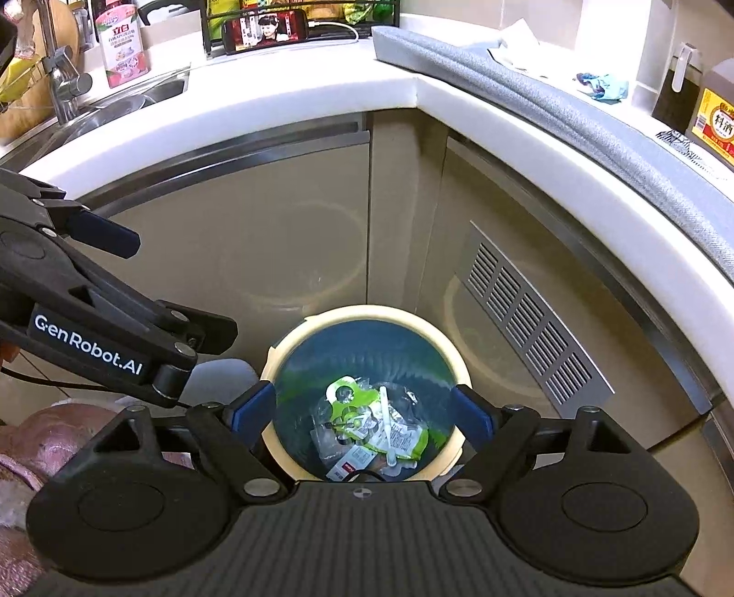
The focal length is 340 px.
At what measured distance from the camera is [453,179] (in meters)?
0.40

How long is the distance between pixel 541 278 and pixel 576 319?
0.06 meters

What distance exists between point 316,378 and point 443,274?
0.944ft

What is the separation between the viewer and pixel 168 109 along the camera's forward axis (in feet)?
0.79

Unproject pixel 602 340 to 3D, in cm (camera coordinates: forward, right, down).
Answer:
(26.5, 22.1, 3.0)

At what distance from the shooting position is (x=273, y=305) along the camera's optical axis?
1.705 ft

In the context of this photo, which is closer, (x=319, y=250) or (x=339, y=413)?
(x=319, y=250)

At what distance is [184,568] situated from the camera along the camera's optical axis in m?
0.03

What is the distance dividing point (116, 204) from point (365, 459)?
1.728 ft

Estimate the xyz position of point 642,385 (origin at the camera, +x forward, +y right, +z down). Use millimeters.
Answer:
(224, 244, 67)

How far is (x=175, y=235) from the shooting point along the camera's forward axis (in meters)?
0.36

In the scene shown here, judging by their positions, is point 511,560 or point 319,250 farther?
point 319,250

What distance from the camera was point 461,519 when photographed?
0.156ft

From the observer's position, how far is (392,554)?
4.1cm

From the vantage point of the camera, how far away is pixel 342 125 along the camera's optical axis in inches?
13.59

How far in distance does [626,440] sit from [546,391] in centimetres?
33.8

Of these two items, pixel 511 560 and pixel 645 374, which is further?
pixel 645 374

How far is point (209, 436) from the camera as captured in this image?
0.07 meters

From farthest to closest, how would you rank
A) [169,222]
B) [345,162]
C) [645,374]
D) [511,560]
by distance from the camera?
1. [345,162]
2. [169,222]
3. [645,374]
4. [511,560]

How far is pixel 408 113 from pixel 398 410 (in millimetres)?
517

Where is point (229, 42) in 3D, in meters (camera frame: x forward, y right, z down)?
(0.432, -0.238, -0.465)

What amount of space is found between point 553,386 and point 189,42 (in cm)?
97.1

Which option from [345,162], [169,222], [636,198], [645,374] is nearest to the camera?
[636,198]
